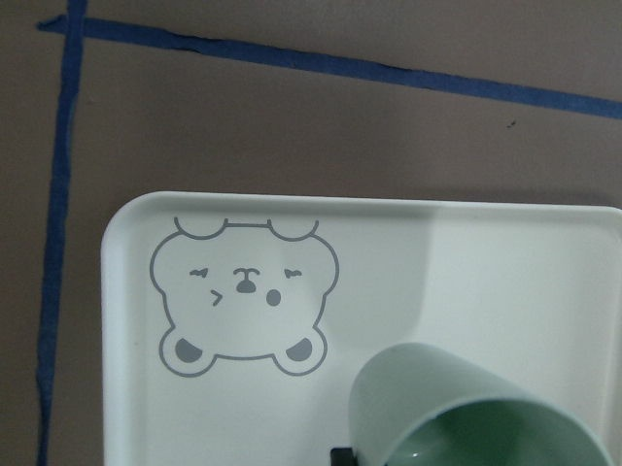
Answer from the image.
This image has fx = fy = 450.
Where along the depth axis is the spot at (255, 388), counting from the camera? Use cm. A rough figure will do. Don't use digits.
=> Twenty-five centimetres.
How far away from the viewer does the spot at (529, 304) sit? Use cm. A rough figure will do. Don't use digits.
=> Twenty-seven centimetres.
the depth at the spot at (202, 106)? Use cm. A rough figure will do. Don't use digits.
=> Twenty-four centimetres.
